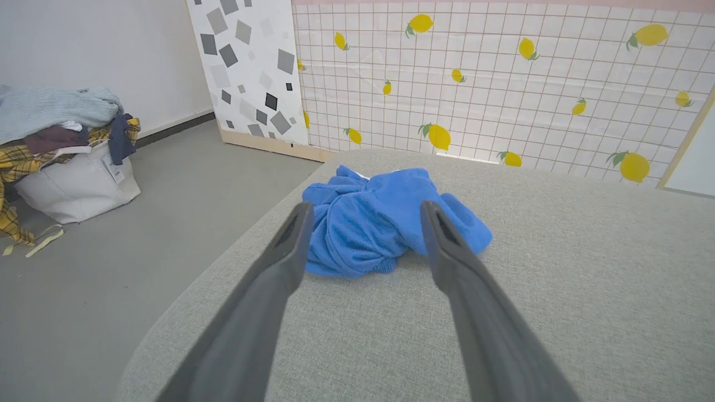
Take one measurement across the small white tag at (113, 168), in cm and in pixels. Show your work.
True size ~ 10.5 cm
Edges: (105, 155), (121, 181)
Size in the image = sqrt((121 - 105)**2 + (181 - 155)**2) = 31 px
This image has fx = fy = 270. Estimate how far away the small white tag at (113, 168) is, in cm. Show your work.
Depth = focal length * true size / size in the image = 270 * 10.5 / 31 = 91.5 cm
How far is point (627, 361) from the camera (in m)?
0.189
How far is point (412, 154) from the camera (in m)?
0.518
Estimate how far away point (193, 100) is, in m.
1.653
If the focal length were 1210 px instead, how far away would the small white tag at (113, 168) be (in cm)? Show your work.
Depth = focal length * true size / size in the image = 1210 * 10.5 / 31 = 409.8 cm
